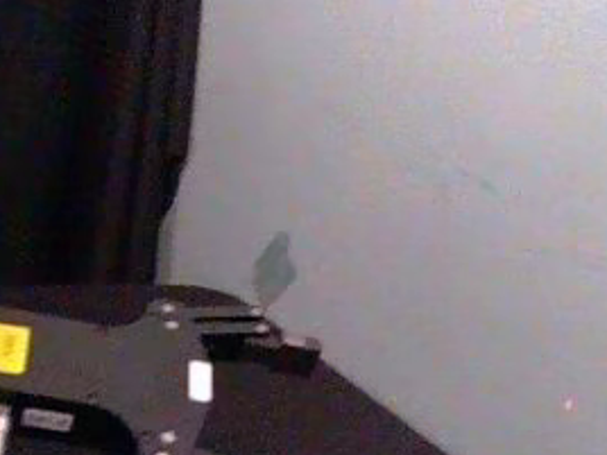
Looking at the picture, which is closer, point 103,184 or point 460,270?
point 460,270

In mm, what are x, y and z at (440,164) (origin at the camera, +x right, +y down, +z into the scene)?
(93, -42, 649)

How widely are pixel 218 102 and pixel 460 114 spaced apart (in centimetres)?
34.5

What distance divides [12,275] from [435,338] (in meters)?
0.527

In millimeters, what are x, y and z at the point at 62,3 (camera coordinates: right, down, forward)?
(-248, -230, 918)

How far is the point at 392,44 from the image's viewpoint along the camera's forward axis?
27.30 inches

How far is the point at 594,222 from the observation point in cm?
54.4

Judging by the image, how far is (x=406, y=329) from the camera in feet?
2.209

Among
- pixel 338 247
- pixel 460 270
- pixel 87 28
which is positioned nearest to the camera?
pixel 460 270

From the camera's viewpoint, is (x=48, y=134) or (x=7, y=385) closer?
(x=7, y=385)

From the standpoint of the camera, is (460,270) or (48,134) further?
(48,134)

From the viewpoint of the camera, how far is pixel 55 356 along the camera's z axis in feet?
1.058

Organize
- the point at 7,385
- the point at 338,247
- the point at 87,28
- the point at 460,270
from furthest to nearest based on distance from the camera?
1. the point at 87,28
2. the point at 338,247
3. the point at 460,270
4. the point at 7,385

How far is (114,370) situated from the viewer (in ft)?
1.075

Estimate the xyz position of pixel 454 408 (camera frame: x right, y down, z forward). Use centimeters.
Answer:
(10.3, 12.7, 63.0)

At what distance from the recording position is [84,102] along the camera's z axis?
0.957 m

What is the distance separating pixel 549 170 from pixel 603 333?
104 mm

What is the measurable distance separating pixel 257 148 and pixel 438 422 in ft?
1.083

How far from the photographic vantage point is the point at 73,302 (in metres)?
0.782

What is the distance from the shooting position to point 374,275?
0.705 m

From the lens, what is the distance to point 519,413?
58.3cm

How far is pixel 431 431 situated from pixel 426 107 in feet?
0.757

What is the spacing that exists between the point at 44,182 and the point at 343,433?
496 mm
